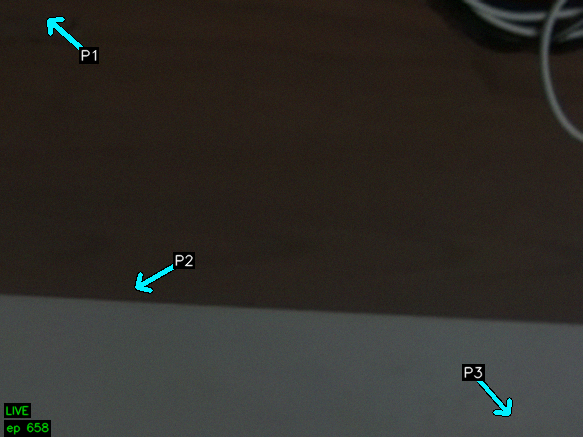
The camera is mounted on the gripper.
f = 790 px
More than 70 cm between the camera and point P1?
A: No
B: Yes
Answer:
A
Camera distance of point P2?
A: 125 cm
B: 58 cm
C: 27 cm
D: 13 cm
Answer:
B
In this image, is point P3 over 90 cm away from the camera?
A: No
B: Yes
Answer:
A
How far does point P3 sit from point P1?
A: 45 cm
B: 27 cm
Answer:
A
